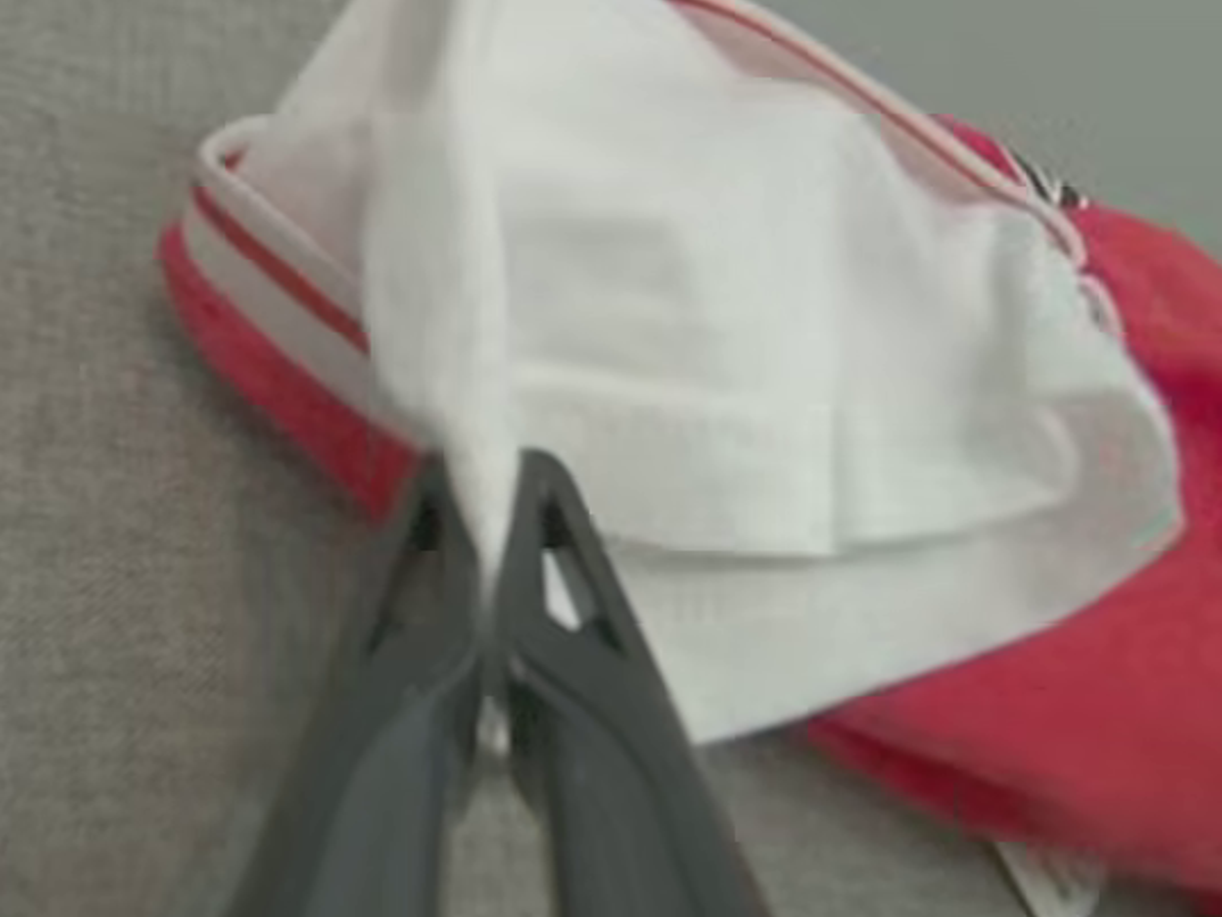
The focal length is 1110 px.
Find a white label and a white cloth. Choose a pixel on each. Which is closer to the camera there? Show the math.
White label: pixel (1057, 899), depth ≈ 18.5 cm
White cloth: pixel (704, 296), depth ≈ 12.4 cm
Compare the depths: 12.4 < 18.5
Closer: white cloth
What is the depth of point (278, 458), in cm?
14.9
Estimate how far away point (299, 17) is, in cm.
20.5
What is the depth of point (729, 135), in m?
0.135
